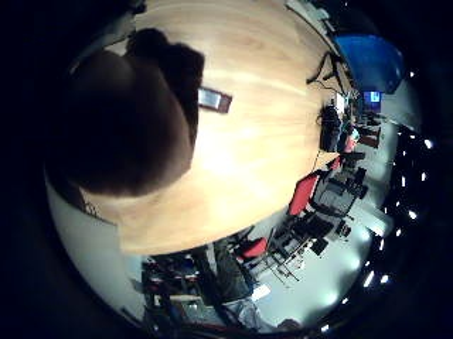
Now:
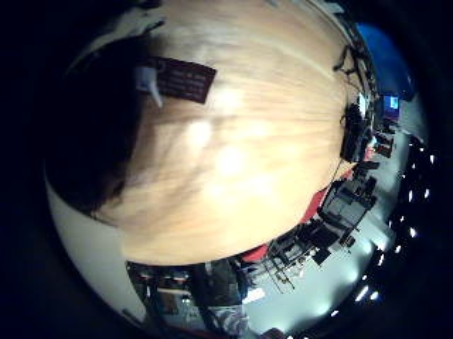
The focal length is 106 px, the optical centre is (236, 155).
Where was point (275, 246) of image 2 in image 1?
[273, 241]
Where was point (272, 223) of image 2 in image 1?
[269, 197]
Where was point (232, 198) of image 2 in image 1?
[245, 173]
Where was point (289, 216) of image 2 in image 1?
[281, 192]
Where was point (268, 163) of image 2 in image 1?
[263, 150]
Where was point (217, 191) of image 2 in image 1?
[237, 168]
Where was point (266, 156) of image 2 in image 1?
[262, 146]
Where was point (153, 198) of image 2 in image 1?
[199, 176]
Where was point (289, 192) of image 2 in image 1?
[278, 171]
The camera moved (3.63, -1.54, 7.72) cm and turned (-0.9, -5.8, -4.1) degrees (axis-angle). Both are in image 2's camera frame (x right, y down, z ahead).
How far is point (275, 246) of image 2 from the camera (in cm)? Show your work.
In image 1: (273, 241)
Lens distortion: too large to triangulate
Estimated depth ~ 200.8 cm
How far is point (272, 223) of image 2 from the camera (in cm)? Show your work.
In image 1: (269, 197)
Lens distortion: too large to triangulate
Estimated depth ~ 16.4 cm
